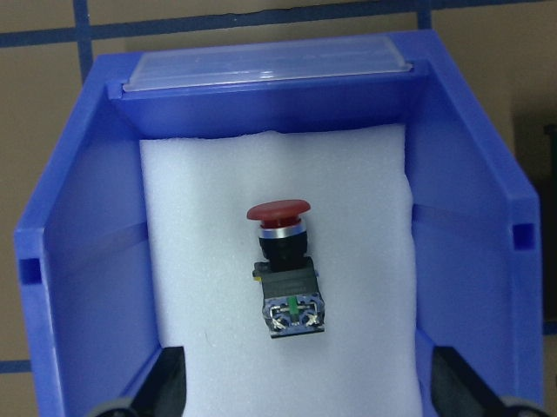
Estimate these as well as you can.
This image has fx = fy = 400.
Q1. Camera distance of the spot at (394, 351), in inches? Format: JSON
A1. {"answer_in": 10.5}

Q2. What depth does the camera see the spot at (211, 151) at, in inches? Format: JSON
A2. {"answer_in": 10.2}

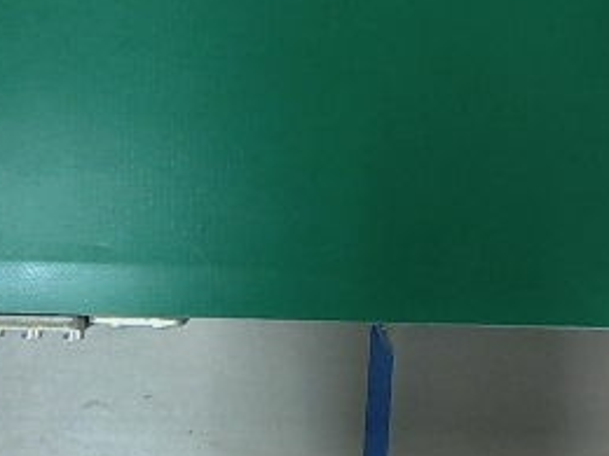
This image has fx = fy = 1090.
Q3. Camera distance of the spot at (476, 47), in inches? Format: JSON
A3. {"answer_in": 14.8}

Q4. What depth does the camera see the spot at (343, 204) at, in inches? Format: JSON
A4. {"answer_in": 14.9}

